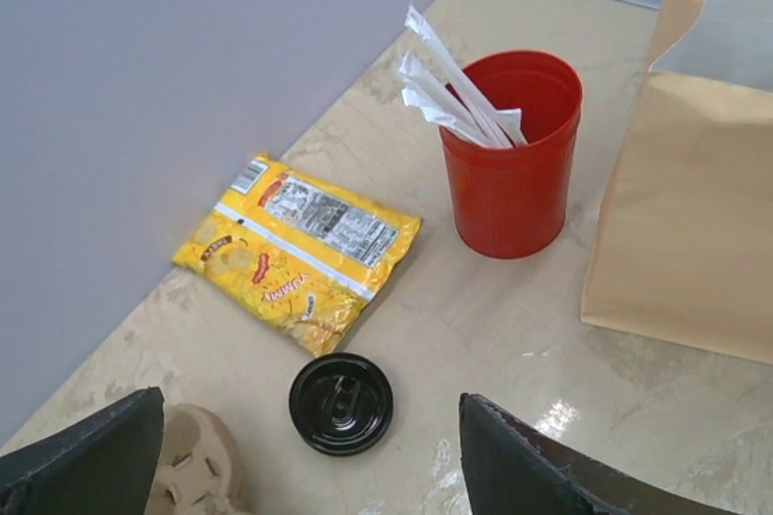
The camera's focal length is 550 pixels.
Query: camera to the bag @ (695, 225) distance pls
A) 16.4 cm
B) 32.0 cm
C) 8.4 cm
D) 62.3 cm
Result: B
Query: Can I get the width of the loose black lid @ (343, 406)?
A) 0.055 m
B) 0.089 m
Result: B
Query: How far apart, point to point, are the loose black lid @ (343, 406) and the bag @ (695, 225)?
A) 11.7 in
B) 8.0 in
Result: A
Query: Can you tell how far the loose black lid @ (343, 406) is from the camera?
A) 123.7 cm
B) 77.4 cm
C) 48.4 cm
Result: C
